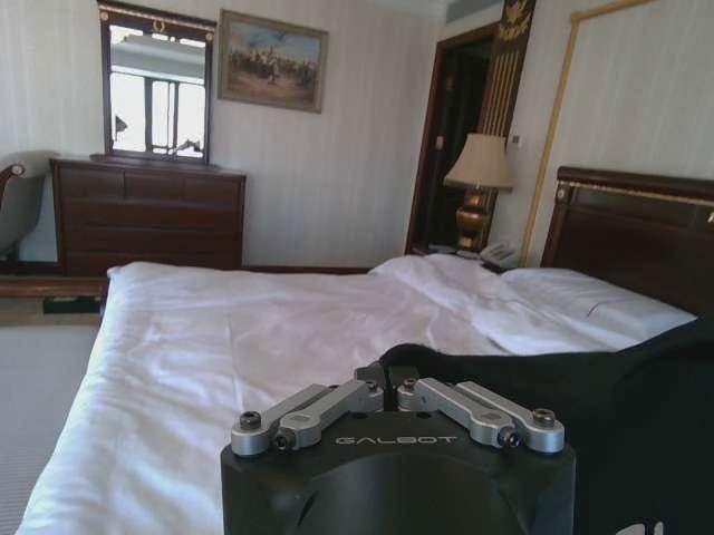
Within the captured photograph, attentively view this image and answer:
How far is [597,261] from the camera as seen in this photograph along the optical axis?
2.168 m

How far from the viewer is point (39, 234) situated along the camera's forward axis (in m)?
3.053

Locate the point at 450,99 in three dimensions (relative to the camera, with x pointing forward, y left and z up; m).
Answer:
(3.712, -0.776, 1.472)

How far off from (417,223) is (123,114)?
97.46 inches

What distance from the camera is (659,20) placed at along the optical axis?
1.941m

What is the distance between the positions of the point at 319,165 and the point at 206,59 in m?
1.132

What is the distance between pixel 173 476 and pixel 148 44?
3.192 m

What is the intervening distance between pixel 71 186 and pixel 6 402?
2.066 meters

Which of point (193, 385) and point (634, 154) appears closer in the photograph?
point (193, 385)

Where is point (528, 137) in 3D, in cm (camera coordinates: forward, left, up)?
(268.7, -104.2, 83.3)

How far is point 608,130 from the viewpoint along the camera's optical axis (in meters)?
2.166

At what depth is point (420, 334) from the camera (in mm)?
1307

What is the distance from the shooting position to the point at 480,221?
9.084 feet

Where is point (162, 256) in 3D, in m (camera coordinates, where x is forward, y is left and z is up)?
(3.013, 1.351, 0.111)

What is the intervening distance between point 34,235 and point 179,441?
3.062 m

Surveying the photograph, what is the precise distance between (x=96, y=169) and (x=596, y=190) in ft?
9.458

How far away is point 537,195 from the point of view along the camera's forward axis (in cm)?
259.9

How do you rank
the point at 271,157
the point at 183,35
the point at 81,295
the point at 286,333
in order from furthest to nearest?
the point at 271,157, the point at 183,35, the point at 81,295, the point at 286,333

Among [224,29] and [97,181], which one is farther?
[224,29]

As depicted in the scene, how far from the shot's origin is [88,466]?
678 mm

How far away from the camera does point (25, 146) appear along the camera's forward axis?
294.7 centimetres

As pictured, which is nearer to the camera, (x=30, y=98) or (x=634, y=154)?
(x=634, y=154)

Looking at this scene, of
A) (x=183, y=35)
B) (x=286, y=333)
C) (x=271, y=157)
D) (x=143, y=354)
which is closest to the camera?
(x=143, y=354)
